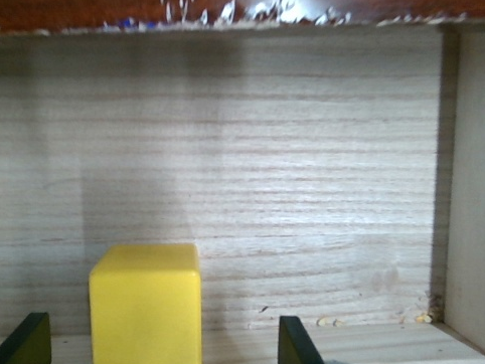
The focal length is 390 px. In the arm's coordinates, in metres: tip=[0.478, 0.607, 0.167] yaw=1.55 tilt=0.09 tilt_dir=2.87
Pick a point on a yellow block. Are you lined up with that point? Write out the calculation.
Yellow block: pixel (146, 310)
Spot straight below the gripper: (168, 315)
Gap right in the image ≈ -0.010 m
Gap up in the image ≈ 0.003 m
Image right, in the arm's axes = (cos(yaw), sin(yaw)) = (cos(1.55), sin(1.55)) = (0.021, 1.000)
Image up, in the arm's axes = (-sin(yaw), cos(yaw)) = (-1.000, 0.021)
Move = gap right × image right + gap up × image up = -0.010 × (0.021, 1.000) + 0.003 × (-1.000, 0.021) = (-0.003, -0.010) m
New position = tip + move = (0.478, 0.607) + (-0.003, -0.010) = (0.475, 0.597) m
Length of the move = √((-0.003)² + (-0.010)²) = 0.010 m
Lined up (within 0.02 m)? 0.010 < 0.02, so yes
